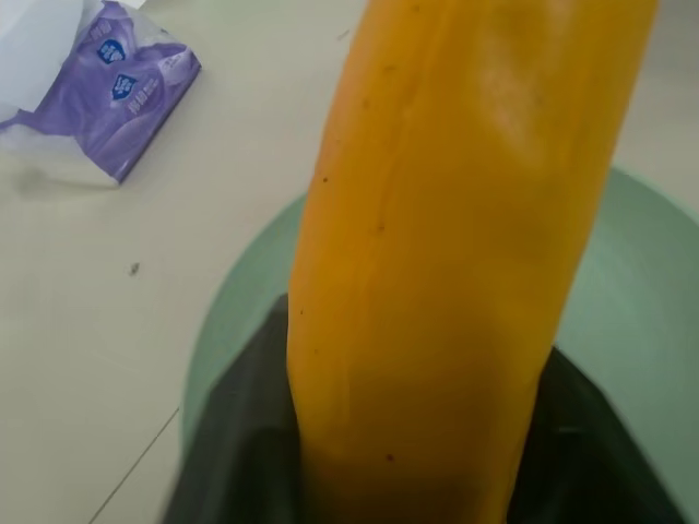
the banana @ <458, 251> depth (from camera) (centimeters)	6.5
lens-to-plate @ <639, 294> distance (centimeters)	13.9
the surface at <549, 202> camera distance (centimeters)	6.7
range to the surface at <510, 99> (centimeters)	6.3
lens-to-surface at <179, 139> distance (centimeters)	31.2
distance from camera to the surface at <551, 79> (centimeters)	6.4
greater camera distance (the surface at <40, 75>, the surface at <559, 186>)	surface at <40, 75>
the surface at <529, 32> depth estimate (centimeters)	6.2
